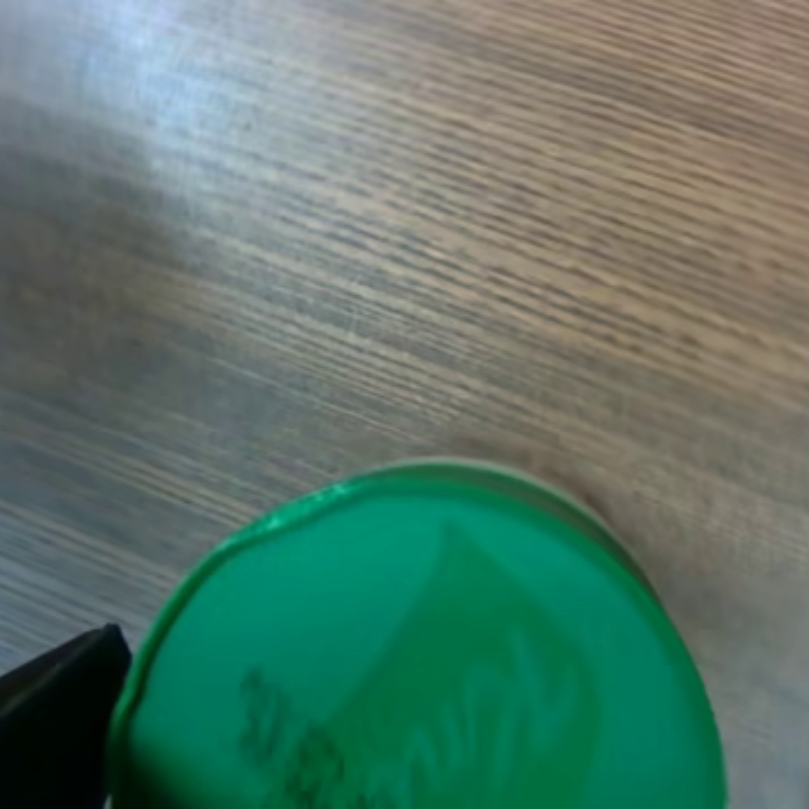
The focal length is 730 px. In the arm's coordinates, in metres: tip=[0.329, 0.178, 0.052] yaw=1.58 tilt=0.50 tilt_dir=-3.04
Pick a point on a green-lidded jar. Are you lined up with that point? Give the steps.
Green-lidded jar: at (414, 652)
Where the gripper would land: (479, 669)
Error right in the picture ≈ -0.006 m
Error up in the picture ≈ 0.007 m
Picture right, in the arm's axes = (cos(yaw), sin(yaw)) = (cos(1.58), sin(1.58)) = (-0.009, 1.000)
Picture up, in the arm's axes = (-sin(yaw), cos(yaw)) = (-1.000, -0.009)
Move = error right · picture right + error up · picture up = -0.006 · (-0.009, 1.000) + 0.007 · (-1.000, -0.009) = (-0.007, -0.006) m
Target = tip + move = (0.329, 0.178) + (-0.007, -0.006) = (0.322, 0.172) m
Distance to move = √((-0.007)² + (-0.006)²) = 0.009 m
Lined up (within 0.02 m)? 0.009 < 0.02, so yes
